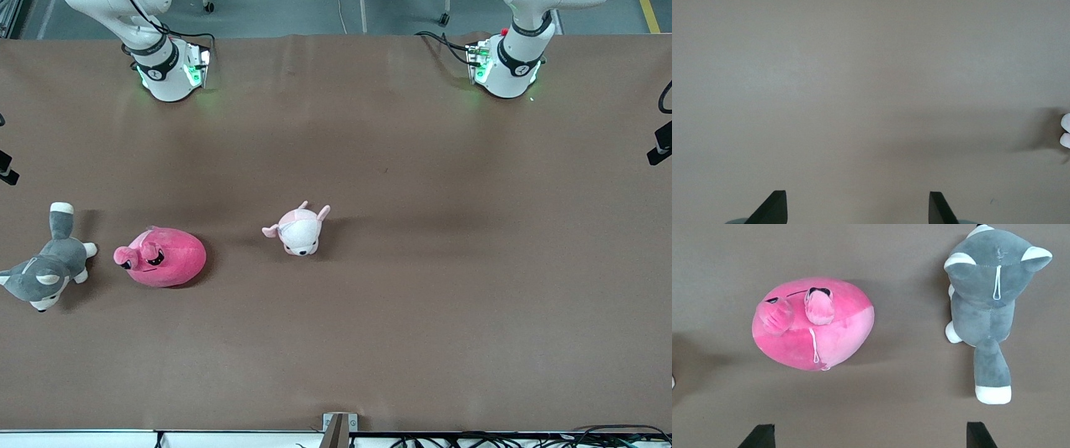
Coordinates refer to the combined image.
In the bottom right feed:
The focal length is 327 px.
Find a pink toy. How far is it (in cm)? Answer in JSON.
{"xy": [814, 325], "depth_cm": 43.9}
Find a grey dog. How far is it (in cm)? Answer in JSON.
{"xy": [989, 310], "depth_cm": 47.8}
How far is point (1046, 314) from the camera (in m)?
0.581
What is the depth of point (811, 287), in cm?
45.9
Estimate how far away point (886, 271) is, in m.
0.590
